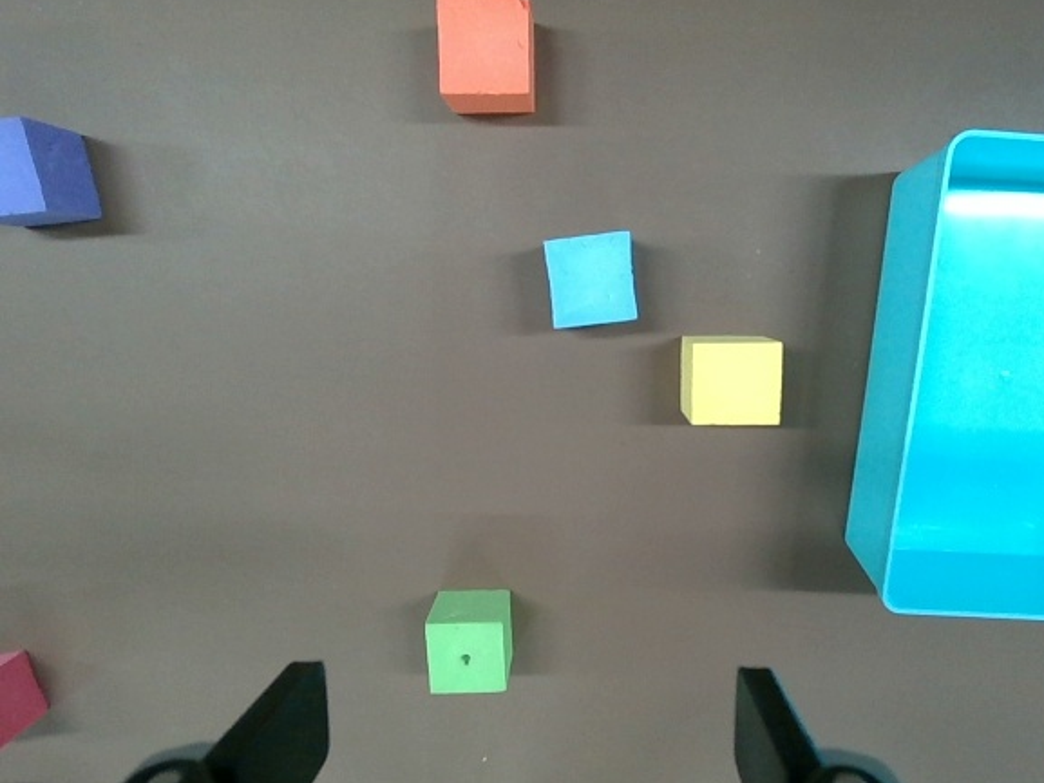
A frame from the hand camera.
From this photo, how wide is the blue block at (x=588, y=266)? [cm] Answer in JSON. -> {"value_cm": 5.7}
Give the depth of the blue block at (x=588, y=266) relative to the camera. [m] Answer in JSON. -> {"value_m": 0.482}
